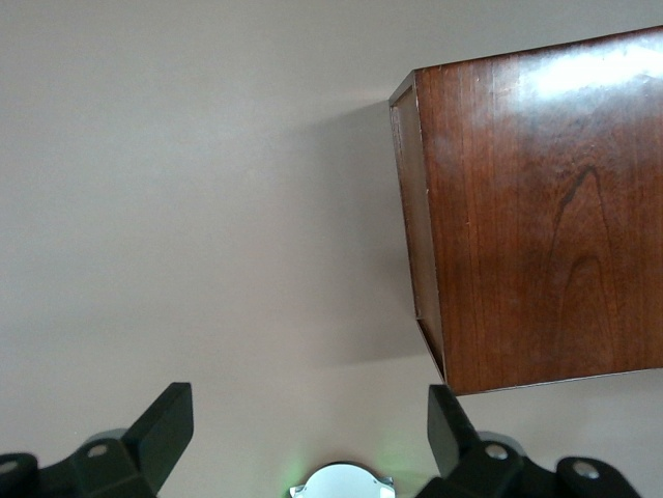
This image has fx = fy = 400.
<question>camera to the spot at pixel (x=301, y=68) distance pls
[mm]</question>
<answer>I'd estimate 575 millimetres.</answer>
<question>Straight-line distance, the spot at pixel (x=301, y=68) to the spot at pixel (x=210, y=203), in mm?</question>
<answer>They're about 242 millimetres apart.</answer>
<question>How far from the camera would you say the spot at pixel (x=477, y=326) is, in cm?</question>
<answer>Its depth is about 42.3 centimetres.</answer>
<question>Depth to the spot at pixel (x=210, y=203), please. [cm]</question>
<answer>I'd say 62.2 centimetres.</answer>
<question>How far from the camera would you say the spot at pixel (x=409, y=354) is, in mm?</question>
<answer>670 millimetres or so.</answer>
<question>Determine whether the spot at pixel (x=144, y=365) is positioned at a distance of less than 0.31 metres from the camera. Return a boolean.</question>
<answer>false</answer>
